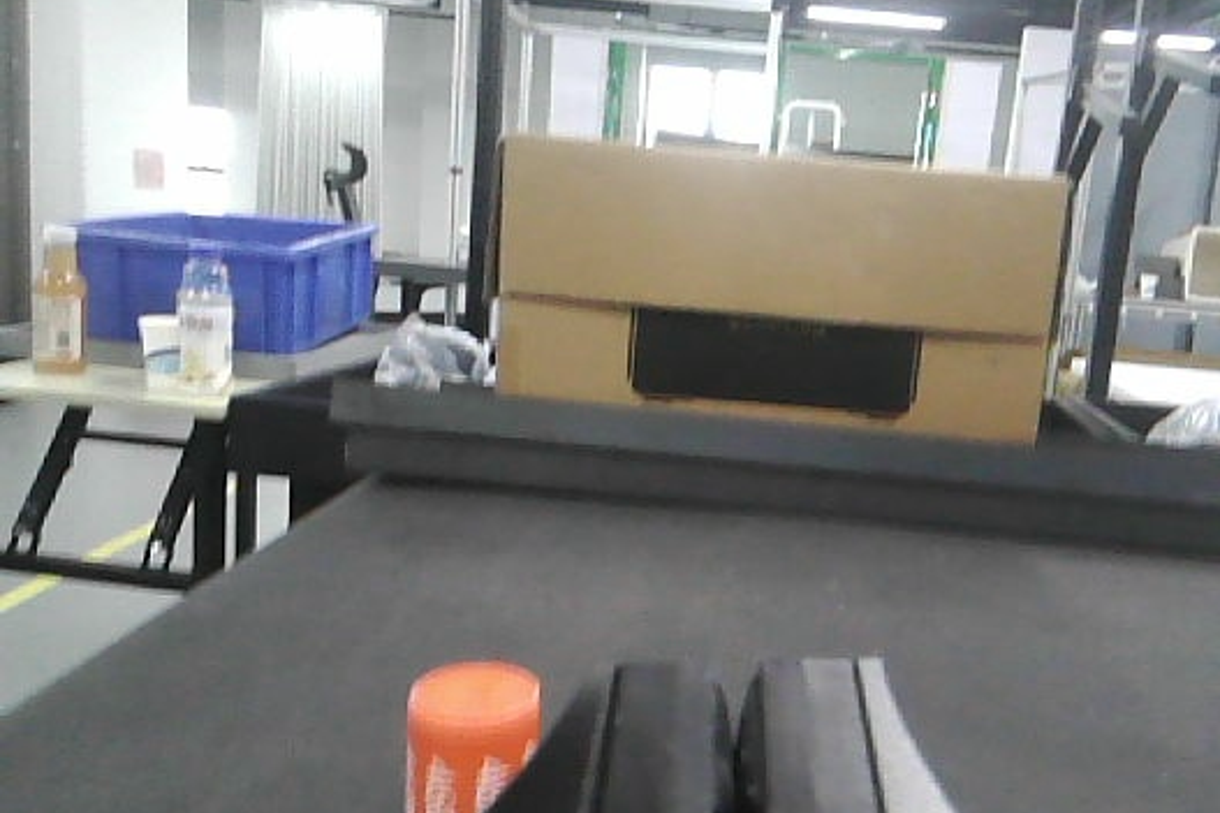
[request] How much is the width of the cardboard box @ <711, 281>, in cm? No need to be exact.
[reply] It's about 21 cm across.
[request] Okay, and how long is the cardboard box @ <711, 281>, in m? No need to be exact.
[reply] About 0.46 m, I think.
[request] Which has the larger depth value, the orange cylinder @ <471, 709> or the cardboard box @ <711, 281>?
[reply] That's the cardboard box.
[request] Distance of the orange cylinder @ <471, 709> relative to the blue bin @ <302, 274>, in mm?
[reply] Best guess: 1303 mm.
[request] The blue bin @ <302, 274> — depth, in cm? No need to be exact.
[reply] Maybe 157 cm.
